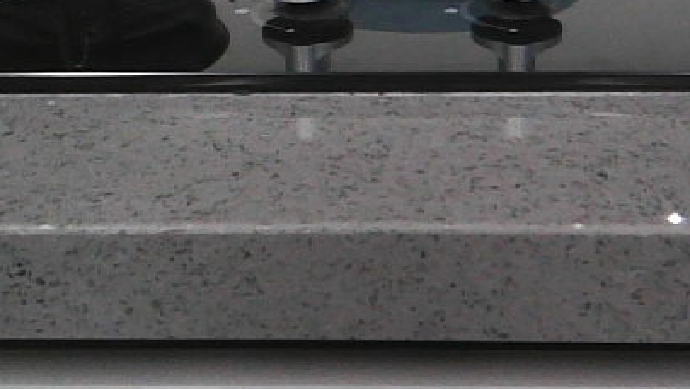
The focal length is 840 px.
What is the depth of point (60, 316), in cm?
24.7
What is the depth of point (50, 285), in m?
0.24
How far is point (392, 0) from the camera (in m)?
0.41
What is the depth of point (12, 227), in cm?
23.8
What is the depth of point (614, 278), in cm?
23.9
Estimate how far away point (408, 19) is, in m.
0.41
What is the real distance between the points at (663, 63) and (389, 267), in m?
0.68
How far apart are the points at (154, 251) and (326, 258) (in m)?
0.05
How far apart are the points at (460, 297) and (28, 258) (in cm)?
12.4
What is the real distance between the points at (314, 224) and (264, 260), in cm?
1.8
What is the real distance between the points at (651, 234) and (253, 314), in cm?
11.7
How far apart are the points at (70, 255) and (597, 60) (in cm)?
68.7
